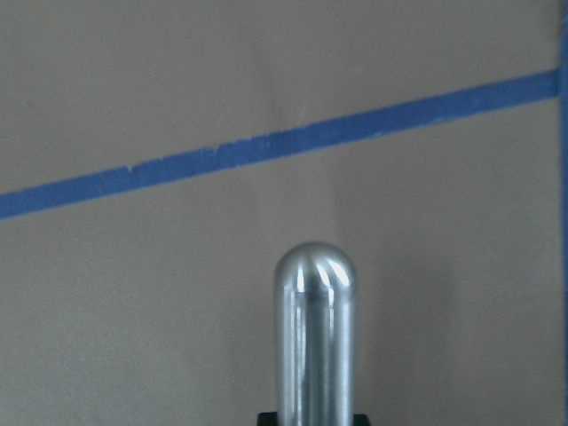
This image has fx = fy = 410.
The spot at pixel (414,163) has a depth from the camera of 16.1 centimeters.
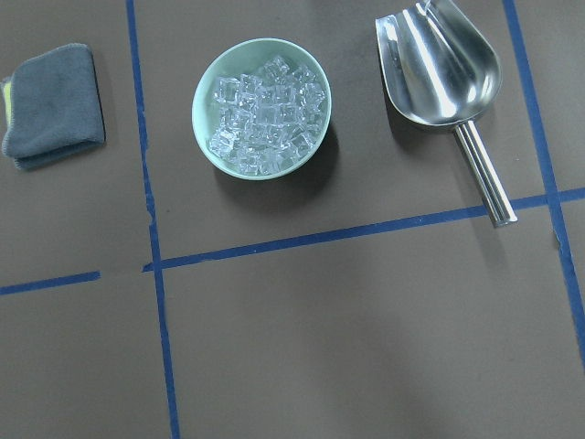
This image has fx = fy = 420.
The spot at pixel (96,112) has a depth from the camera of 48.4 centimeters.
